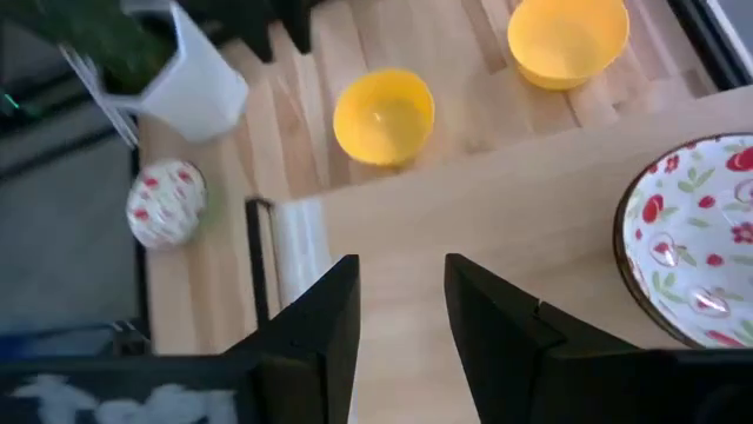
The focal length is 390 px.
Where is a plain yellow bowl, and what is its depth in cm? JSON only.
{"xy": [568, 34], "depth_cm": 43.9}
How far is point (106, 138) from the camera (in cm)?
61.5
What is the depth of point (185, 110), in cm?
47.3
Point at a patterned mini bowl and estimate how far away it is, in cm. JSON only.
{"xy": [684, 222], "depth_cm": 21.9}
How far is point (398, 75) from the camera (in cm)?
44.6
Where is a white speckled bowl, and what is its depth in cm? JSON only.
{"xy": [168, 190], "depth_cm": 50.1}
